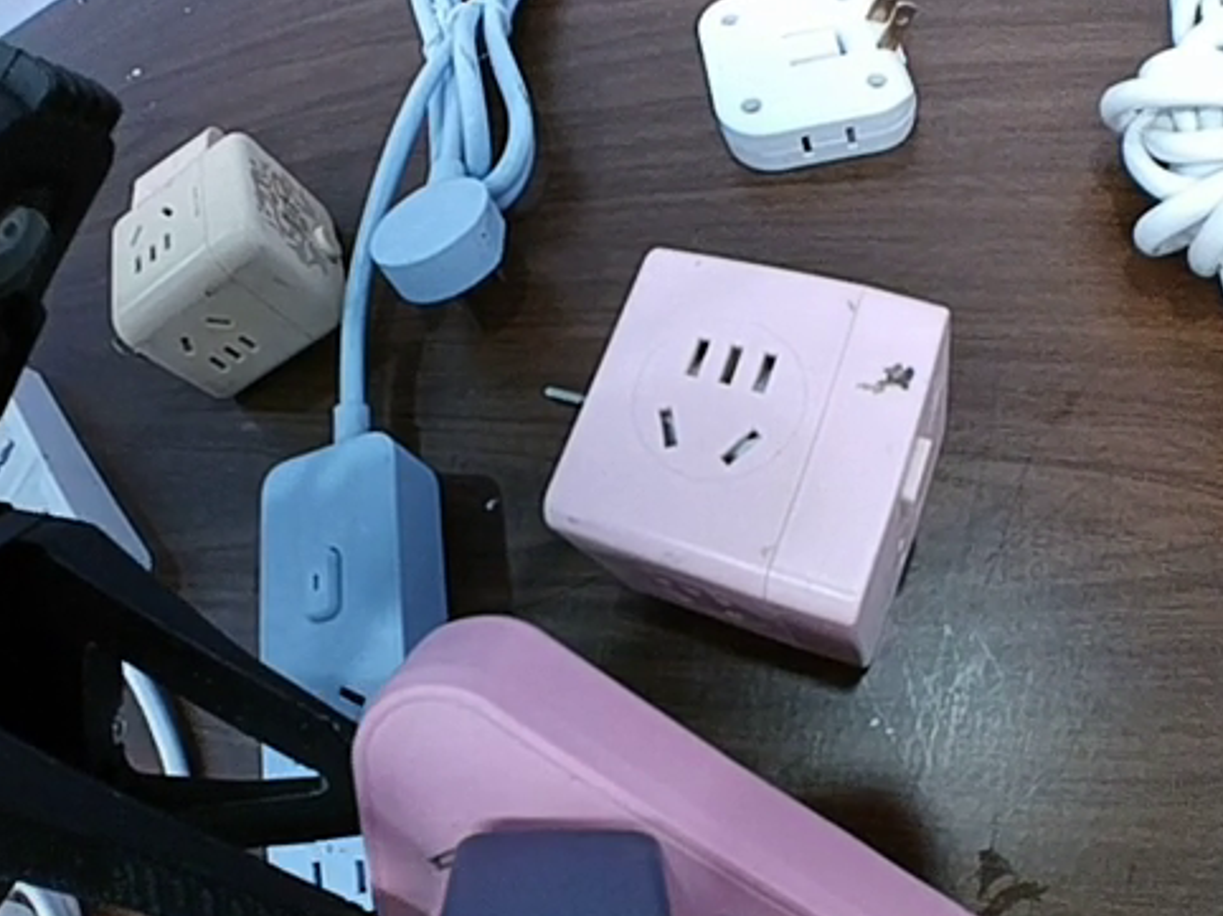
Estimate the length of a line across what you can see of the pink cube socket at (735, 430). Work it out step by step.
Actual size ≈ 6.1 cm
Endpoints: (595, 383), (924, 495)
Size in pixels = √((924 - 595)² + (495 - 383)²) = 348 px
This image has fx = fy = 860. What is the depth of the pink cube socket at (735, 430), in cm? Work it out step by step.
Distance from the camera = focal length × actual size / size in pixels = 860 × 6.1 / 348 = 15.1 cm
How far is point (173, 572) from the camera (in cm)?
27.1
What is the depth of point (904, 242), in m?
0.200
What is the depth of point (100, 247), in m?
0.358
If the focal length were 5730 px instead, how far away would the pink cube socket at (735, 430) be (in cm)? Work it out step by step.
Distance from the camera = focal length × actual size / size in pixels = 5730 × 6.1 / 348 = 100.4 cm
